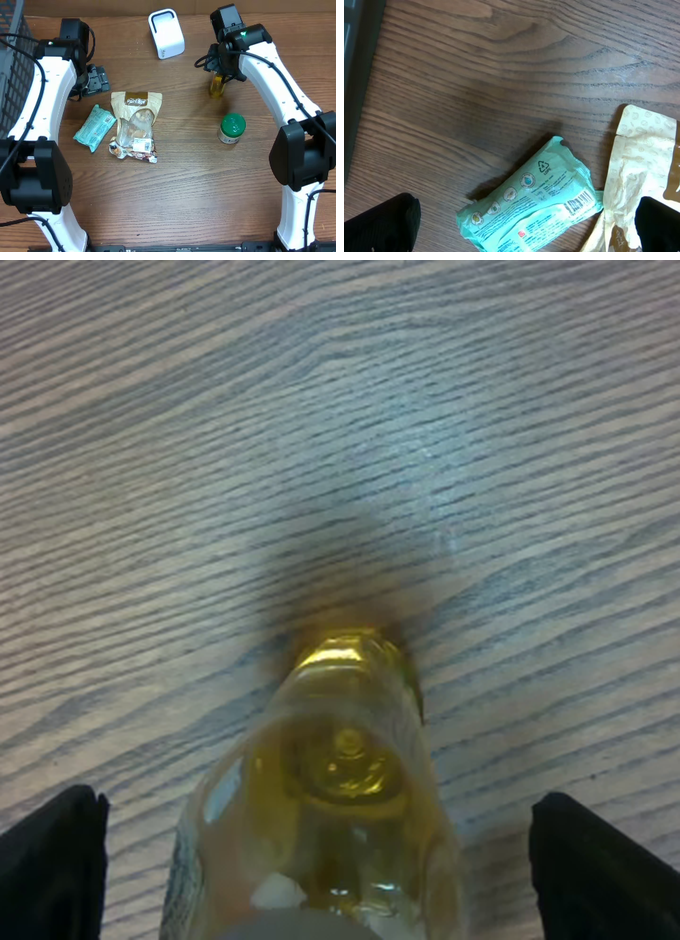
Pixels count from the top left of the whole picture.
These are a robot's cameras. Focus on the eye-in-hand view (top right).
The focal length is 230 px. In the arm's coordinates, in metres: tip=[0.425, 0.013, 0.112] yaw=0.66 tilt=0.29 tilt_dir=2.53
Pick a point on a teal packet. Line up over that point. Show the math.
Teal packet: pixel (534, 199)
Spot straight below the gripper: (535, 140)
Gap right in the picture ≈ 0.002 m
Gap up in the picture ≈ -0.047 m
Picture right, in the arm's axes = (cos(yaw), sin(yaw)) = (cos(0.66), sin(0.66)) = (0.790, 0.613)
Picture up, in the arm's axes = (-sin(yaw), cos(yaw)) = (-0.613, 0.790)
Move = gap right × picture right + gap up × picture up = 0.002 × (0.790, 0.613) + (-0.047) × (-0.613, 0.790) = (0.030, -0.036) m
New position = tip + move = (0.425, 0.013) + (0.030, -0.036) = (0.455, -0.023) m
Distance to move = √(0.030² + (-0.036)²) = 0.047 m
Lined up to begin with (within 0.02 m)? 0.047 ≥ 0.02, so no
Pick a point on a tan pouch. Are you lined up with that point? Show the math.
Tan pouch: pixel (664, 168)
Spot straight below the gripper: (535, 140)
Gap right in the picture ≈ 0.100 m
Gap up in the picture ≈ -0.012 m
Picture right, in the arm's axes = (cos(yaw), sin(yaw)) = (cos(0.66), sin(0.66)) = (0.790, 0.613)
Picture up, in the arm's axes = (-sin(yaw), cos(yaw)) = (-0.613, 0.790)
Move = gap right × picture right + gap up × picture up = 0.100 × (0.790, 0.613) + (-0.012) × (-0.613, 0.790) = (0.086, 0.052) m
New position = tip + move = (0.425, 0.013) + (0.086, 0.052) = (0.511, 0.065) m
Distance to move = √(0.086² + 0.052²) = 0.100 m
Lined up (within 0.02 m)? 0.100 ≥ 0.02, so no
